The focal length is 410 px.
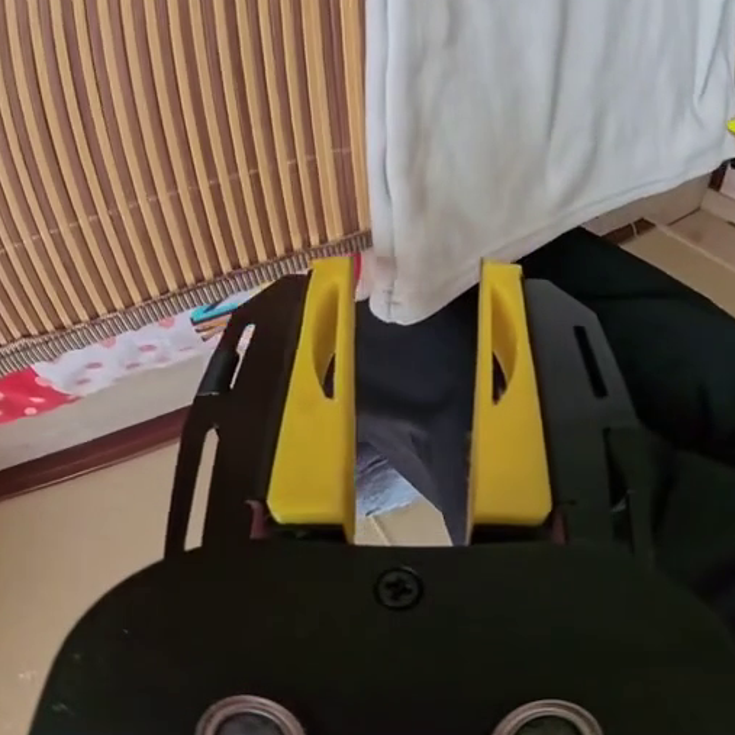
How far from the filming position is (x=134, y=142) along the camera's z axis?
0.406 ft

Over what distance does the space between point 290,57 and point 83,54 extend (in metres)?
0.080

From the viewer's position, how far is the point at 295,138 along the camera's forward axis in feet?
0.491

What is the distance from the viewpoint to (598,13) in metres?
0.157

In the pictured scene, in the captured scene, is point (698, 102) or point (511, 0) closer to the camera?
point (511, 0)

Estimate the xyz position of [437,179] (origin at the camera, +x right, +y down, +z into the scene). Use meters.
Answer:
(0.033, -0.092, 0.183)

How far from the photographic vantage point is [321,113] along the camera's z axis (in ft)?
0.483

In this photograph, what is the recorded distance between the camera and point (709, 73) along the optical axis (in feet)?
0.744

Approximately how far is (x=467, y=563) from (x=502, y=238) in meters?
0.215

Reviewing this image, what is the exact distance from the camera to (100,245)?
0.467ft

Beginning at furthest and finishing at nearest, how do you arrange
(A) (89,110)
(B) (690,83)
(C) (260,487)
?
1. (B) (690,83)
2. (A) (89,110)
3. (C) (260,487)

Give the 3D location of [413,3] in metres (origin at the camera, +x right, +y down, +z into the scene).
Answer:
(0.015, -0.145, 0.120)

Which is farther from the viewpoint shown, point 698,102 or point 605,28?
point 698,102

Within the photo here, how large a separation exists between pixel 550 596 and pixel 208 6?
18.5 centimetres

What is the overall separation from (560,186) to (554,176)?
0.037ft

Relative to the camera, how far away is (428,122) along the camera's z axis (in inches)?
6.42

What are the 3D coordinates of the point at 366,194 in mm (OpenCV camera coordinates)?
(-2, -80, 181)

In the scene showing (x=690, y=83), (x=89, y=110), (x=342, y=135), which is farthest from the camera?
(x=690, y=83)

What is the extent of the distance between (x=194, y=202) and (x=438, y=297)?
133mm

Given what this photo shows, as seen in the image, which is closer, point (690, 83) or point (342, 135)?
point (342, 135)

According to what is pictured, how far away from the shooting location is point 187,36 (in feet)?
0.349

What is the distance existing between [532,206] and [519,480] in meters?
0.215

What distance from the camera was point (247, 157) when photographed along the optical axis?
0.479 ft
